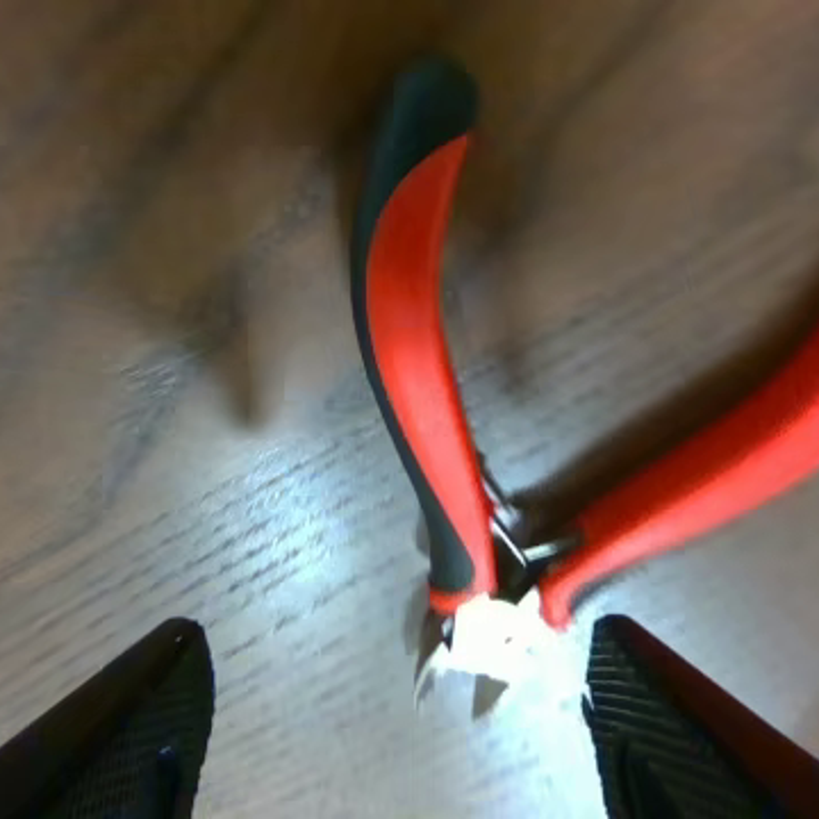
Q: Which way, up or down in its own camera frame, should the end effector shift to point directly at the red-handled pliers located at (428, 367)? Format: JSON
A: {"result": "up"}
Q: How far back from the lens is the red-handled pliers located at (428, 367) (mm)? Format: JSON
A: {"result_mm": 99}
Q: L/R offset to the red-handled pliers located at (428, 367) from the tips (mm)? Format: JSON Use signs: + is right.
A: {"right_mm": 6}
